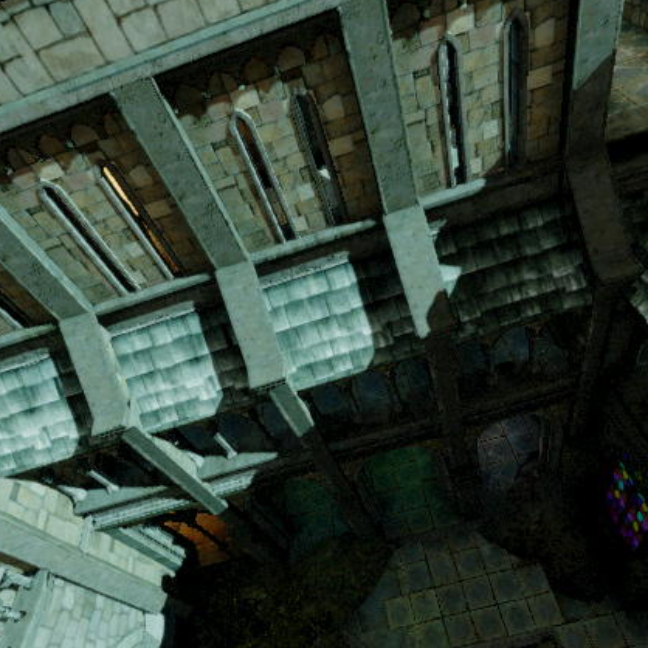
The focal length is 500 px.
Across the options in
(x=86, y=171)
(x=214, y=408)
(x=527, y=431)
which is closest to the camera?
(x=86, y=171)

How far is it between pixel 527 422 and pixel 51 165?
15.7 metres

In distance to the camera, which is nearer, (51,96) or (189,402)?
(51,96)

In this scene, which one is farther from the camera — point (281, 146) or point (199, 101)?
point (281, 146)

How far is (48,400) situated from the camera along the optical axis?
10291 mm

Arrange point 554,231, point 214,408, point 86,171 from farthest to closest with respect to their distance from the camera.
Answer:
point 214,408, point 554,231, point 86,171

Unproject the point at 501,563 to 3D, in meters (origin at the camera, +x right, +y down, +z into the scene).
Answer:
(5.27, 7.10, 14.67)

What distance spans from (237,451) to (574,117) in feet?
32.0

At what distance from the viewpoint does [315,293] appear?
963 centimetres

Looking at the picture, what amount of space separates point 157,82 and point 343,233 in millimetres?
3794

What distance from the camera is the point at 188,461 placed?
38.7 feet

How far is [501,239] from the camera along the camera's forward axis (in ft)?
30.3

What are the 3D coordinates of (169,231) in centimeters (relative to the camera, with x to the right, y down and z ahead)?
(-268, -161, 865)

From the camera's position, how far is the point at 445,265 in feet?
30.8

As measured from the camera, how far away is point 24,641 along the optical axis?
10199 millimetres

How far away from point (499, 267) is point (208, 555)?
13305 millimetres

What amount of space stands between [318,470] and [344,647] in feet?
20.6

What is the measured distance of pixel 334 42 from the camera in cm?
687

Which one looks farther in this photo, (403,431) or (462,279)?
(403,431)

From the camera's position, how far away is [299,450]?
11.7 metres

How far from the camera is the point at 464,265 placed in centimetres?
936

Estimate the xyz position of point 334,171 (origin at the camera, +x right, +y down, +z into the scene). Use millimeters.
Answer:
(173, -2528, 8218)

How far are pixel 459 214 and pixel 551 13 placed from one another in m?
3.30
